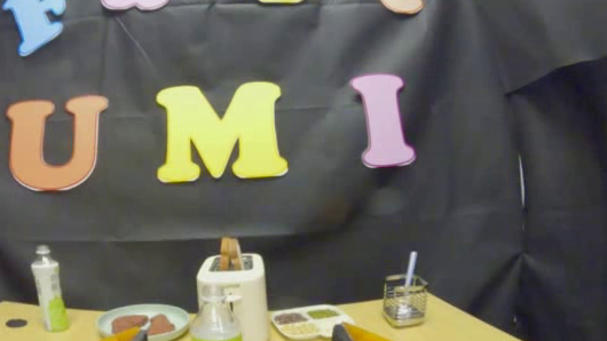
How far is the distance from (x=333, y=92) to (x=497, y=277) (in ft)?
2.65

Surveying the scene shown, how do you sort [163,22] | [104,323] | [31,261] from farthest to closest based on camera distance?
[163,22] → [31,261] → [104,323]

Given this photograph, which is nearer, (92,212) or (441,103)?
(92,212)

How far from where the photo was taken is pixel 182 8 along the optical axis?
0.95 meters

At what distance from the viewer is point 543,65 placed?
858 millimetres

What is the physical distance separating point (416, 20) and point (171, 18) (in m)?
0.76

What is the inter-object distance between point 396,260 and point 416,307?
0.29m

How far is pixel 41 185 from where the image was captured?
0.81m

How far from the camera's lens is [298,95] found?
98.8cm

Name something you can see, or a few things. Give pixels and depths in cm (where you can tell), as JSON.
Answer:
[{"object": "small divided tray", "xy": [310, 322], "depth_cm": 70.5}, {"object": "white toaster", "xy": [243, 285], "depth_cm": 59.9}, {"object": "wire basket", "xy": [404, 301]}, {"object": "slim white-and-green bottle", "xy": [49, 290], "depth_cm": 58.7}, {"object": "plate", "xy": [143, 323]}]

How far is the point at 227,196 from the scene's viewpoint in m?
0.92

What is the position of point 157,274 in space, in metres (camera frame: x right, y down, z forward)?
(-0.365, 0.304, 0.853)

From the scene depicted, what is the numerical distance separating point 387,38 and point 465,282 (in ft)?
2.84

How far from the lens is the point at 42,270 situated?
22.95 inches

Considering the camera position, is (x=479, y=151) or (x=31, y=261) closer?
(x=31, y=261)

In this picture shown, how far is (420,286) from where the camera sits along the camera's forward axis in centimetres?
68.7

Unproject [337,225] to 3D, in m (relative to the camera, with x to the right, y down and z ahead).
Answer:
(0.091, 0.165, 0.954)

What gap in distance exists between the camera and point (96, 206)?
844mm
